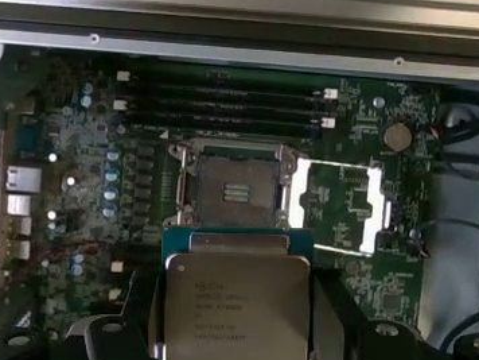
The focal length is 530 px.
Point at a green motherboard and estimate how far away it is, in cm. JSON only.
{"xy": [144, 143], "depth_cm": 39.1}
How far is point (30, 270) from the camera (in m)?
0.392
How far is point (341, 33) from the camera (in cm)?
23.9
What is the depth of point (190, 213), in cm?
39.1
